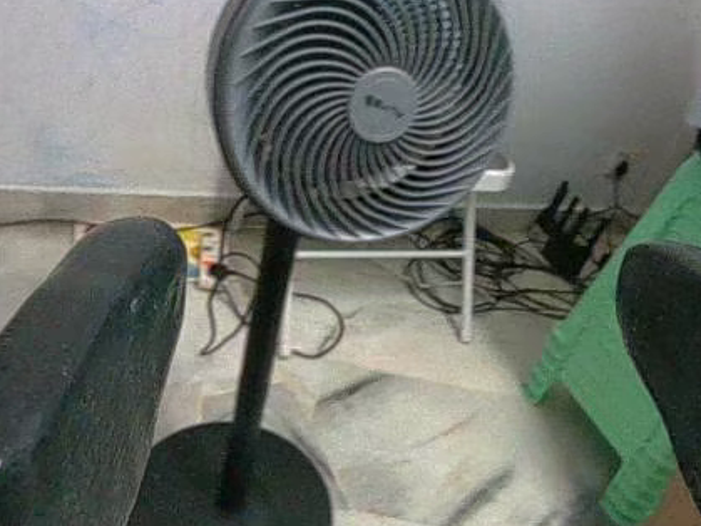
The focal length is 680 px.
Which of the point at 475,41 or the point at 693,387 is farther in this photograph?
the point at 475,41

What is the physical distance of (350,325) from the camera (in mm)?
1299

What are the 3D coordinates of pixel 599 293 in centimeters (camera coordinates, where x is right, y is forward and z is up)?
(41.6, 113.4, -5.1)

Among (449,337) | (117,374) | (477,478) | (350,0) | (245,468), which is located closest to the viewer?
(117,374)

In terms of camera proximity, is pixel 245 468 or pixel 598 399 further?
pixel 598 399

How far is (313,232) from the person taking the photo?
0.56 metres

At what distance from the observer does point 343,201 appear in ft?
1.84

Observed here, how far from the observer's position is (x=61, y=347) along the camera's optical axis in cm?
6.6

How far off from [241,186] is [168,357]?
1.461ft

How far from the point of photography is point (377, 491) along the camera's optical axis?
1.02 metres

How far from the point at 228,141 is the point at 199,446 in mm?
608

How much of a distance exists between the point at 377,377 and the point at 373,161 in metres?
0.72

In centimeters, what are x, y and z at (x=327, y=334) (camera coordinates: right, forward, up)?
(-4.2, 126.5, -13.0)

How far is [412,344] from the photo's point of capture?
1.31 metres

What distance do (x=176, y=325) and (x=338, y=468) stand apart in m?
0.99

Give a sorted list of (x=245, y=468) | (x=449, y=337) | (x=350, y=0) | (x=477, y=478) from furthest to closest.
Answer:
(x=449, y=337), (x=477, y=478), (x=245, y=468), (x=350, y=0)

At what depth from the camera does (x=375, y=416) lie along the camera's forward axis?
1.14 meters

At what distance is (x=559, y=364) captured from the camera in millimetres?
1203

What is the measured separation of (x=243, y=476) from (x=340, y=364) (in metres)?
0.36

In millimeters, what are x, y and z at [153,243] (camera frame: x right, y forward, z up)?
(-25, 87, 2)

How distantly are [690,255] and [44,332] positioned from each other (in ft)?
0.26

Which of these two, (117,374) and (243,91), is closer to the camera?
(117,374)

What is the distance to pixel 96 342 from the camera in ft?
0.22
